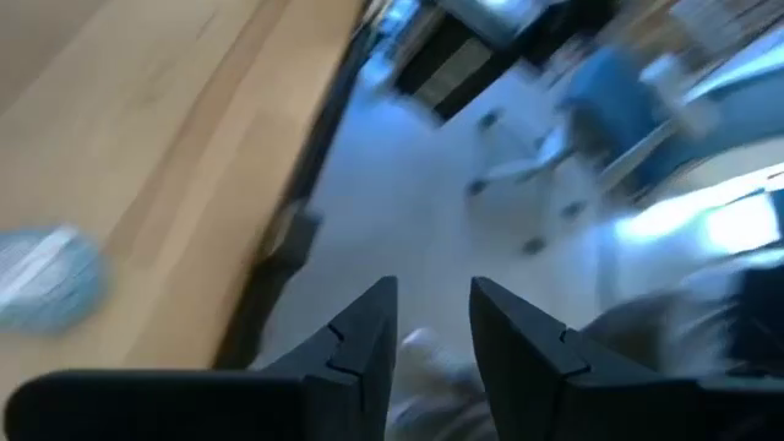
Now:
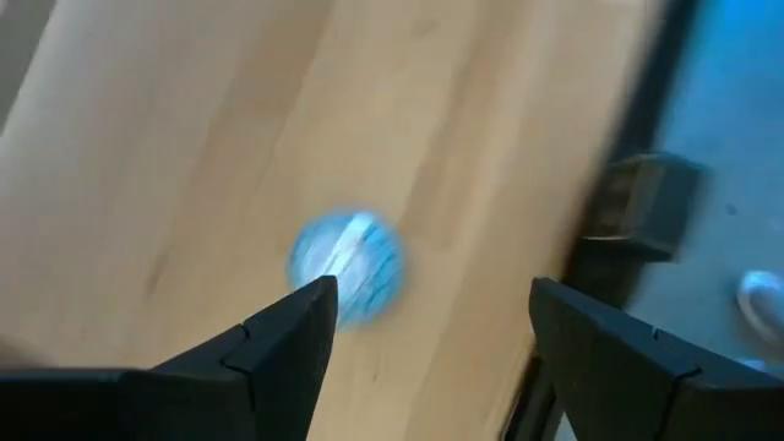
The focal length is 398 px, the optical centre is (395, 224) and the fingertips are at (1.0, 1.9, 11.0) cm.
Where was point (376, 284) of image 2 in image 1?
[74, 286]
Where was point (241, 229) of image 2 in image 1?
out of view
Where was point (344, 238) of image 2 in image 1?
[43, 245]
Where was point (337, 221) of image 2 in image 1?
[35, 233]
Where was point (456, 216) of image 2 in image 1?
[158, 242]
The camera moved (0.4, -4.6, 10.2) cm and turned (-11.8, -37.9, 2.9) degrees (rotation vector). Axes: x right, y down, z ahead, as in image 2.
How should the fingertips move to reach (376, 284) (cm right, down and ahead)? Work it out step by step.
In image 1: (74, 286)
Lens distortion: small
With the camera's turn undone = (74, 286) rotated by (11.8, 37.9, -2.9) degrees = (391, 203)
Disparity in y = 203 − 284 = -81 px
Pixels from centre = 203 − 224 = -21 px
Depth = (focal length × move down − pixels from centre × move ahead) ÷ disparity = (398 × (-4.6) − (-21) × 10.2) ÷ (-81) = (-1830.8 − (-214.2)) ÷ (-81) = -1616.6 ÷ (-81) = 20.0 cm
Right of the camera = (x − centre x) × depth ÷ focal length = (376 − 395) × 20.0 ÷ 398 = -1.0 cm
Down from the camera = (y − centre y) × depth ÷ focal length = (284 − 224) × 20.0 ÷ 398 = 3.0 cm
From the fingertips = (right, down, depth) − fingertips = (-1.0, 3.0, 20.0) − (1.0, 1.9, 11.0) = (-2.0, 1.1, 9.0) cm
Between the fingers? no
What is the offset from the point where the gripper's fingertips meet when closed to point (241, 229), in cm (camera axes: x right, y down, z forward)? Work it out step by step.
In image 1: out of view, so can't triangulate
Estimated depth ≈ 25.1 cm
Right of the camera = (x − centre x) × depth ÷ focal length = (241 − 395) × 25.1 ÷ 398 = -9.7 cm
Down from the camera = (y − centre y) × depth ÷ focal length = (229 − 224) × 25.1 ÷ 398 = 0.3 cm
From the fingertips = (right, down, depth) − fingertips = (-9.7, 0.3, 25.1) − (1.0, 1.9, 11.0) = (-10.7, -1.6, 14.1) cm
Between the fingers? no
